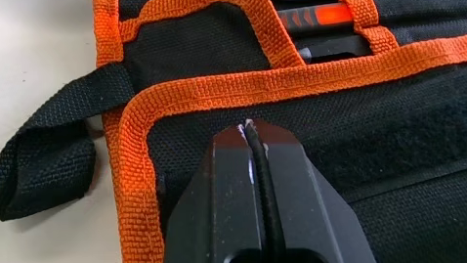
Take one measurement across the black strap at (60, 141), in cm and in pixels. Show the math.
Actual size ≈ 2.5 cm
Endpoints: (33, 114), (92, 173)
Size in the image = sqrt((92 - 33)^2 + (173 - 114)^2) = 83 px
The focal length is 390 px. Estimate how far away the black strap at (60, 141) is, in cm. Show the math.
Distance = focal length * actual size / size in the image = 390 * 2.5 / 83 = 11.7 cm
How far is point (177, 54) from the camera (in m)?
0.135
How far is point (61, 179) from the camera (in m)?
0.107
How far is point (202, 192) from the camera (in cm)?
6.7
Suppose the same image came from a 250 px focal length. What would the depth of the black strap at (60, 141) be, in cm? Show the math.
Distance = focal length * actual size / size in the image = 250 * 2.5 / 83 = 7.5 cm
